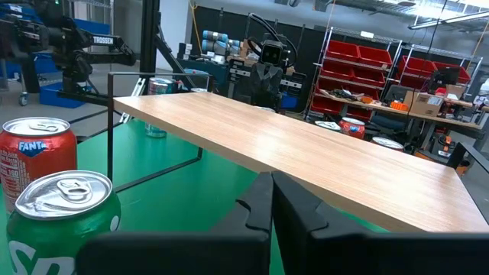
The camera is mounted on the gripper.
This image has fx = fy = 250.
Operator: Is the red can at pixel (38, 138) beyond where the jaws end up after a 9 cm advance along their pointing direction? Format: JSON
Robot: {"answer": true}
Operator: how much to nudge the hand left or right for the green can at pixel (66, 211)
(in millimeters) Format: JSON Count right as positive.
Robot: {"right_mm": -131}
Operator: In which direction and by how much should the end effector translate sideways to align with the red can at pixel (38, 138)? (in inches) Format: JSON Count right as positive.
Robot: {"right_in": -9.6}
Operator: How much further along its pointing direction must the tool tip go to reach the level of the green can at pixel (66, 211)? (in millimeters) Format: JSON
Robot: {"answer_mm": 41}
